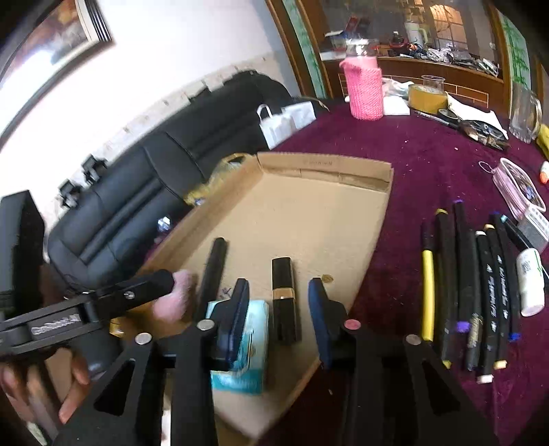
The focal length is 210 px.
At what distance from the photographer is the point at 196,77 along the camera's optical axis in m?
1.032

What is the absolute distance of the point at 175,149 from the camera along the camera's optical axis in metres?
0.937

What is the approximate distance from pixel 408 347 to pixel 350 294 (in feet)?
0.336

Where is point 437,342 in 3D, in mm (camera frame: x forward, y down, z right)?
(103, 79, 117)

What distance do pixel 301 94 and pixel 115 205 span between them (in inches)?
59.42

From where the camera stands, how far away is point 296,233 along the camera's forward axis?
0.223 meters

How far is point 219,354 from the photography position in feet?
0.217

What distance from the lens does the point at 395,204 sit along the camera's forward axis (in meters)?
0.213

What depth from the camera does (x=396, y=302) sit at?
0.481 feet

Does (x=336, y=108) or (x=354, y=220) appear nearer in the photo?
(x=354, y=220)

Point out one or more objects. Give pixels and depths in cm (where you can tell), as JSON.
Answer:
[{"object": "small white bottle", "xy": [530, 281]}, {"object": "pink knitted sleeve", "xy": [364, 87], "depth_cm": 31.9}, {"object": "gold band", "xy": [285, 298]}, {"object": "light blue tissue packet", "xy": [245, 347]}, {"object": "dark red tablecloth", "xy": [412, 154], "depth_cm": 26.0}]

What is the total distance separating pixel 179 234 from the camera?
9.37 inches

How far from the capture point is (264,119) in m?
0.880

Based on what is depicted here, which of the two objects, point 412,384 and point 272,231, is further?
point 272,231

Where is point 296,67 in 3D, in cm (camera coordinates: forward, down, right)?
(125.0, -125.6, 16.1)

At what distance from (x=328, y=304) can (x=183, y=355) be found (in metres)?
0.065

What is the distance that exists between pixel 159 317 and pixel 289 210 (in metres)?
0.187

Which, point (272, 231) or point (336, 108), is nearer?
point (272, 231)
